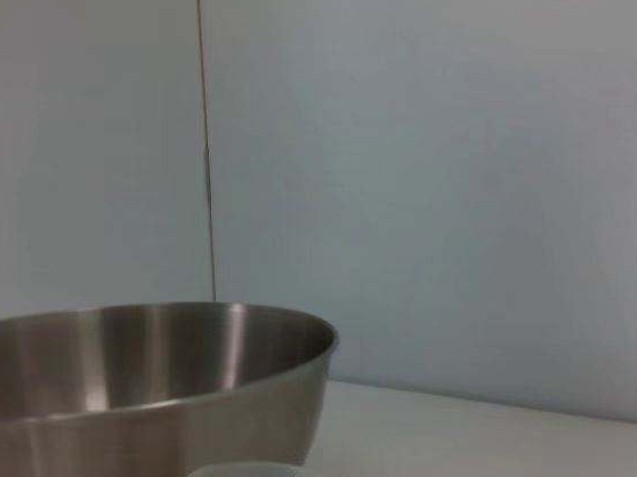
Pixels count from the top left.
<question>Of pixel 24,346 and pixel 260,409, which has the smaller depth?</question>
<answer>Pixel 260,409.</answer>
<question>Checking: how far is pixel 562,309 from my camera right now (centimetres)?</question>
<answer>50.1 centimetres.</answer>
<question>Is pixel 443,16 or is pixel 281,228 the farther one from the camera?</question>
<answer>Pixel 281,228.</answer>
